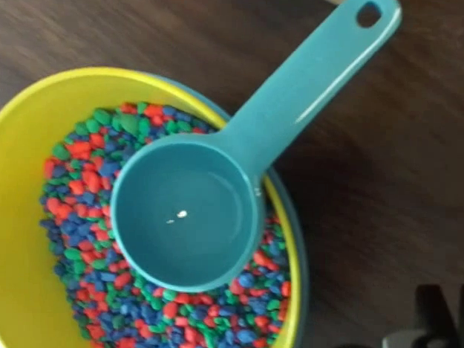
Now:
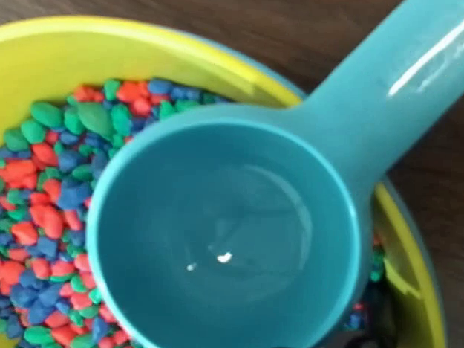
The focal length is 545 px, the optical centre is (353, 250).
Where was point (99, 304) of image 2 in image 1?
[113, 240]
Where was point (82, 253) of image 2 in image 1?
[107, 205]
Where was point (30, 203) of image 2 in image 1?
[83, 169]
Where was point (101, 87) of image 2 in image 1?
[135, 105]
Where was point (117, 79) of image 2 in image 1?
[146, 102]
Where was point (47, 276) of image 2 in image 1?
[85, 216]
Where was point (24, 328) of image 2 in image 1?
[65, 248]
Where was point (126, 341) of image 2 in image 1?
[126, 267]
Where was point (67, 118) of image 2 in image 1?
[114, 121]
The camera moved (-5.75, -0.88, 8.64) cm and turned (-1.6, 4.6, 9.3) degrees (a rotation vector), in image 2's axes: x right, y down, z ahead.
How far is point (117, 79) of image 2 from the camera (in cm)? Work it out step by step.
In image 1: (146, 102)
Lens distortion: small
Corrected for the turn = (146, 102) rotated by (1.6, -4.6, -9.3) degrees = (69, 121)
Shift in x = 69 − 117 = -48 px
Pixels from centre = 69 − 353 = -284 px
Depth = (focal length × move right − pixels from centre × move ahead) ÷ shift = (545 × (-5.75) − (-284) × 8.64) ÷ (-48) = (-3133.75 − (-2453.76)) ÷ (-48) = -679.99 ÷ (-48) = 14.2 cm
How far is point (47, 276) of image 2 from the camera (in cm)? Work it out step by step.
In image 1: (85, 216)
Lens distortion: small
Corrected for the turn = (85, 216) rotated by (1.6, -4.6, -9.3) degrees = (25, 248)
Shift in y = 248 − 276 = -28 px
Pixels from centre = 248 − 250 = -2 px
Depth = (focal length × move down − pixels from centre × move ahead) ÷ shift = (545 × (-0.88) − (-2) × 8.64) ÷ (-28) = (-479.6 − (-17.28)) ÷ (-28) = -462.32 ÷ (-28) = 16.5 cm
